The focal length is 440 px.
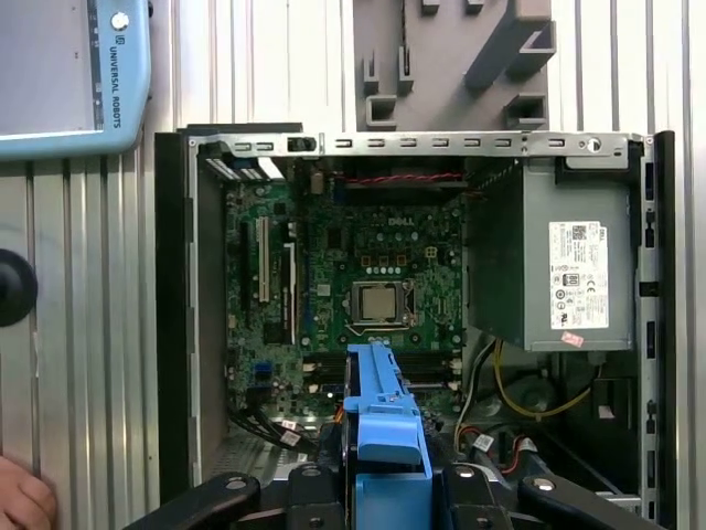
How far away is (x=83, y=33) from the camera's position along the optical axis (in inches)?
16.96

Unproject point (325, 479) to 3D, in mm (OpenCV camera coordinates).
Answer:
(-7, 51, 105)

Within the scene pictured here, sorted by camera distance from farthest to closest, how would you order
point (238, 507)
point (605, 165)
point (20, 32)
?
point (20, 32)
point (605, 165)
point (238, 507)

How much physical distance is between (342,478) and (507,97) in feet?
1.496

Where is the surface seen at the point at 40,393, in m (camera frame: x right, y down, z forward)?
(-0.336, 0.133, 0.464)

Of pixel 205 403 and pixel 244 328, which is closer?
pixel 205 403

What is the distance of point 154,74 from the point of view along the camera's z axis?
46.4 cm

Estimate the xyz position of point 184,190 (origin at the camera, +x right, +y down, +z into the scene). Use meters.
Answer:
(-0.115, -0.054, 0.297)

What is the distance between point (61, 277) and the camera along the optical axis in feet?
1.519

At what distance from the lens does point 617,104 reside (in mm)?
471

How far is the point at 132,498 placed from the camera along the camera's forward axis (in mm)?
466

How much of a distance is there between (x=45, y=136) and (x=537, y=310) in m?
0.482

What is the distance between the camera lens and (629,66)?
0.472 m

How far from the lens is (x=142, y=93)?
1.398ft

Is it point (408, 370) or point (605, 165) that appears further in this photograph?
point (408, 370)

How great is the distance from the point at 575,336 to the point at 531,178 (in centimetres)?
11.8

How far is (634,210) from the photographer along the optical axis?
1.008 feet

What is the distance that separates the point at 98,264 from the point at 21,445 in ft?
0.695

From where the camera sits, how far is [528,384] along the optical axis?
0.462 meters

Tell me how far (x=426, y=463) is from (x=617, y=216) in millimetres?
272

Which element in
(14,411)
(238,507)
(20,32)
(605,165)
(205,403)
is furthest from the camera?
(14,411)

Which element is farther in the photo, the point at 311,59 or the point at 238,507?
the point at 311,59

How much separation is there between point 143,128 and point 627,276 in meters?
0.474
